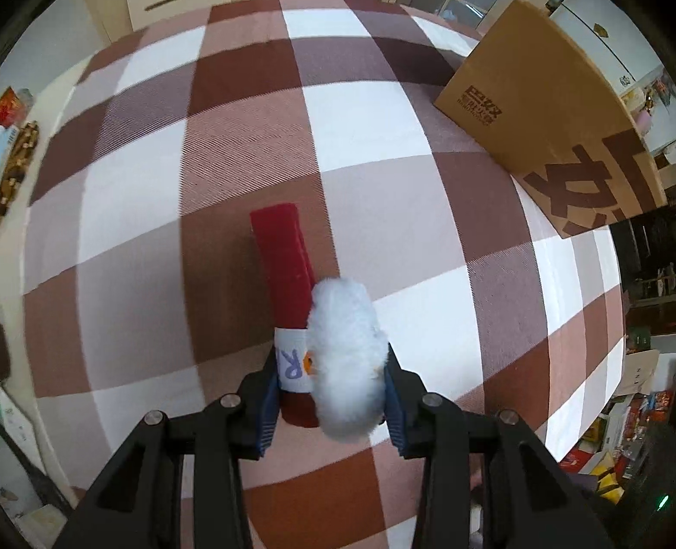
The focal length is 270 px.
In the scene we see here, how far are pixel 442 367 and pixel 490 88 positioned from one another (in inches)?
9.75

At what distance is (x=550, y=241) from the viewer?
0.766ft

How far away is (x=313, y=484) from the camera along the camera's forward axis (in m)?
0.149

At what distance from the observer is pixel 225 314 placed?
6.28 inches

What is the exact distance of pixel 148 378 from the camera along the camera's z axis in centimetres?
14.0

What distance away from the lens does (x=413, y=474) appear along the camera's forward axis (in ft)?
0.536

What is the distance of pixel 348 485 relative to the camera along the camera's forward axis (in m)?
0.153

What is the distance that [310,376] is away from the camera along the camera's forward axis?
0.088m

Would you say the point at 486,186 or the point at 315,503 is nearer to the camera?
the point at 315,503

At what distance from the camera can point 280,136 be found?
0.188 meters

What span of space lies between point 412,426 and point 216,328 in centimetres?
13.4

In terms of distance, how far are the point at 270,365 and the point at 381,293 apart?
103 millimetres

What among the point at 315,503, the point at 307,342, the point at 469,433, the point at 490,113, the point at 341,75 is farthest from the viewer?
the point at 341,75

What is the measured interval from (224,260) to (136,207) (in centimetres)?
9.1

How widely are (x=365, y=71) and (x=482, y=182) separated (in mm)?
167

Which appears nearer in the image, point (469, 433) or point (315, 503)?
point (469, 433)

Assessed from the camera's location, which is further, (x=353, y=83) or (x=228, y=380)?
(x=353, y=83)

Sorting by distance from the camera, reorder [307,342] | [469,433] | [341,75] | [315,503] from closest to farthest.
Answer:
[469,433] → [307,342] → [315,503] → [341,75]

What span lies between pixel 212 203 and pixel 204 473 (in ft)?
0.554

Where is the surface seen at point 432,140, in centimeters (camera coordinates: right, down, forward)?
(9.0, -12.7, 21.7)

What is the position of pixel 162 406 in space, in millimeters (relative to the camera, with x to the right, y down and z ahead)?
(-122, 91, 138)

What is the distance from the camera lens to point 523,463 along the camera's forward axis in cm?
4.7

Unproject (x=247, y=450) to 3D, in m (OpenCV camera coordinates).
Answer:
(-0.027, 0.052, 0.063)
